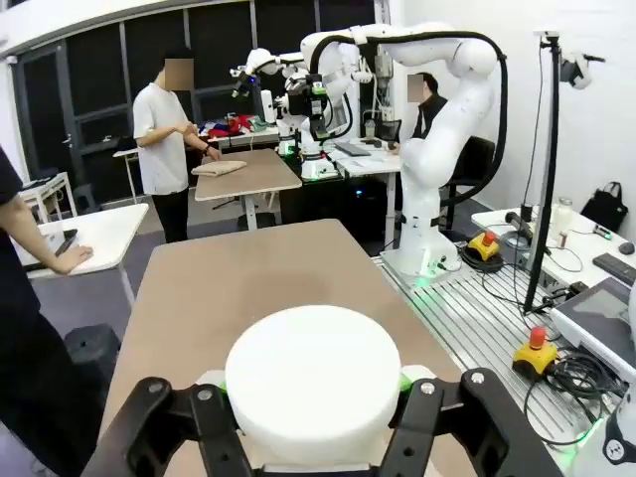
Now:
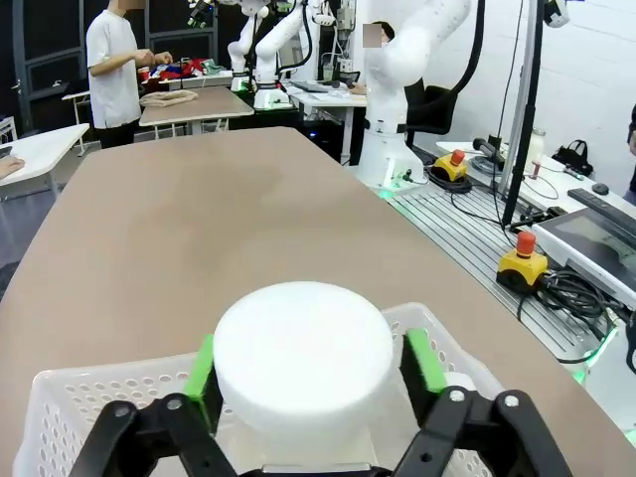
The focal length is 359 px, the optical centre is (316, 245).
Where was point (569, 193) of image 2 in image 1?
[594, 261]
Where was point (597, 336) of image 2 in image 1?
[590, 419]
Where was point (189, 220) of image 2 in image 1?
hidden
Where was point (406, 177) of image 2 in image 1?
[441, 265]
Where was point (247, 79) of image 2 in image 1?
[294, 142]
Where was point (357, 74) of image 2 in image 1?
[398, 122]
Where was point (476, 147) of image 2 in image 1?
[508, 221]
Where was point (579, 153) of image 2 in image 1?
[614, 195]
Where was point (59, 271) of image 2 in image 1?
hidden
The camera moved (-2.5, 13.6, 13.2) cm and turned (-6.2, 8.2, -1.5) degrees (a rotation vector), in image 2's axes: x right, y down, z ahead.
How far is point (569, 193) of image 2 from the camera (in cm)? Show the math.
In image 1: (594, 261)
Lens distortion: too large to triangulate
Depth ≈ 95.1 cm
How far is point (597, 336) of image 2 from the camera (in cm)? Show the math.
In image 1: (590, 419)
Lens distortion: too large to triangulate
Depth ≈ 44.3 cm
